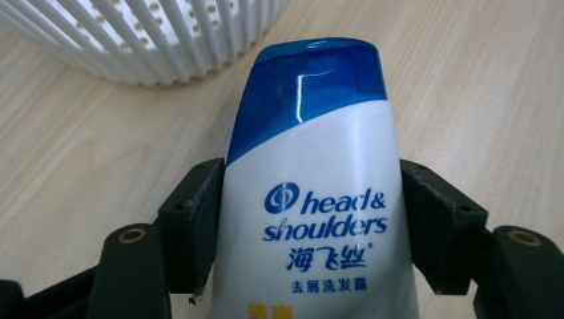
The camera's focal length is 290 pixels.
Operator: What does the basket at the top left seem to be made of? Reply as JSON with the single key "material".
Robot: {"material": "plastic"}
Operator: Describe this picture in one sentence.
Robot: A white Head & Shoulders bottle with a blue cap is between two black gripper fingers above a light wood-grain surface, with part of a white basket at the top left.
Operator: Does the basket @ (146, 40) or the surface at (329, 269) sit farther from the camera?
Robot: the basket @ (146, 40)
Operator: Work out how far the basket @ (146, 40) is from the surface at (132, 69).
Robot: 0.8 inches
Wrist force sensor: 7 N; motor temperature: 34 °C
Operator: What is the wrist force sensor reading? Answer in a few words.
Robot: 7 N
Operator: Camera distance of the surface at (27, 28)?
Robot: 3.6 inches
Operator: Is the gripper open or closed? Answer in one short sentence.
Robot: It looks closed around the bottle, with a finger against each side.
